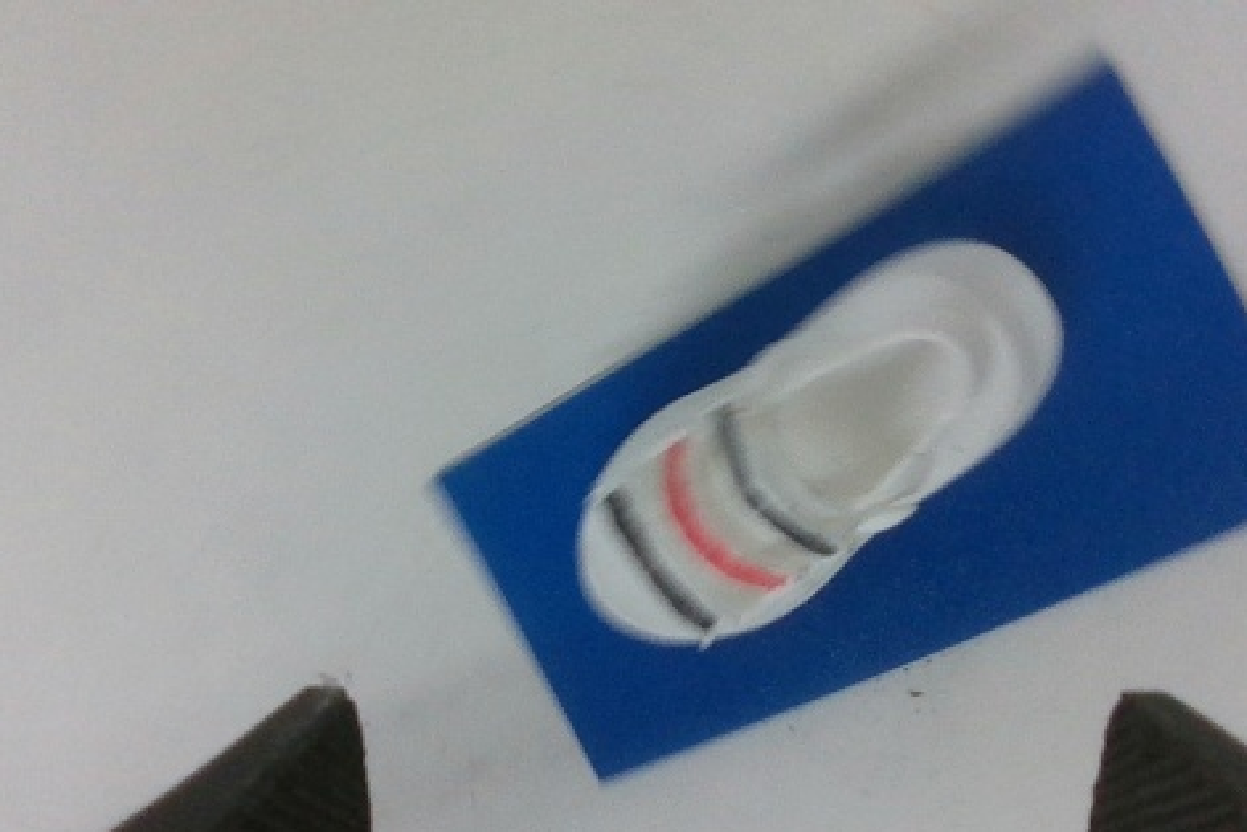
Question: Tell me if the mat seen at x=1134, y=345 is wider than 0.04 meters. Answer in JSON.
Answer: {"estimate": true}

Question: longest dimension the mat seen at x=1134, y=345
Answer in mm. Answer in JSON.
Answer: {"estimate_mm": 188}

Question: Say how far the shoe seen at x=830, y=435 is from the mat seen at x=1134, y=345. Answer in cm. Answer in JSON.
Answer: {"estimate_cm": 6.9}

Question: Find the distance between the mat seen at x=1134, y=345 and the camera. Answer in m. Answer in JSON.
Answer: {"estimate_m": 0.255}

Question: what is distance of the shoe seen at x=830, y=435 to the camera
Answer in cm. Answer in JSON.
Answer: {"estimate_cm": 24.7}

